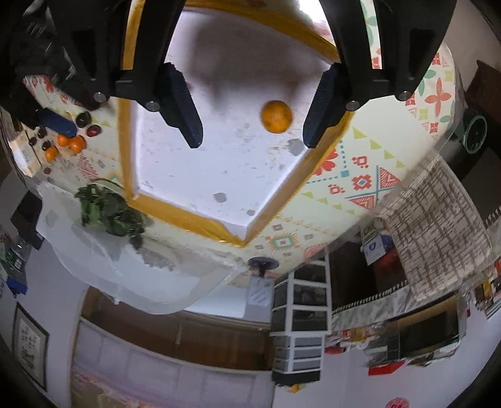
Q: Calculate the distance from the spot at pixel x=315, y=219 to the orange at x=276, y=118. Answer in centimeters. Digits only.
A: 21.4
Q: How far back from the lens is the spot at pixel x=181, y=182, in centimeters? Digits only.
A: 29.1
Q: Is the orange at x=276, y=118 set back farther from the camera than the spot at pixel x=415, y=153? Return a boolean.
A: False
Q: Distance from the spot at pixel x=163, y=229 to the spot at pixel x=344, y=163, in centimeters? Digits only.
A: 39.9
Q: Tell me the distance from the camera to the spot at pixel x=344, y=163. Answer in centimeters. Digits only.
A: 23.6
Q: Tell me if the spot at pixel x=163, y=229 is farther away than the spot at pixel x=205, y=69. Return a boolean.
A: True
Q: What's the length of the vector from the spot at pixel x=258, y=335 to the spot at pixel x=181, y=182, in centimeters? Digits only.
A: 158.5
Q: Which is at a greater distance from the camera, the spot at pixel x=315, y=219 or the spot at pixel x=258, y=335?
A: spot at pixel x=258, y=335
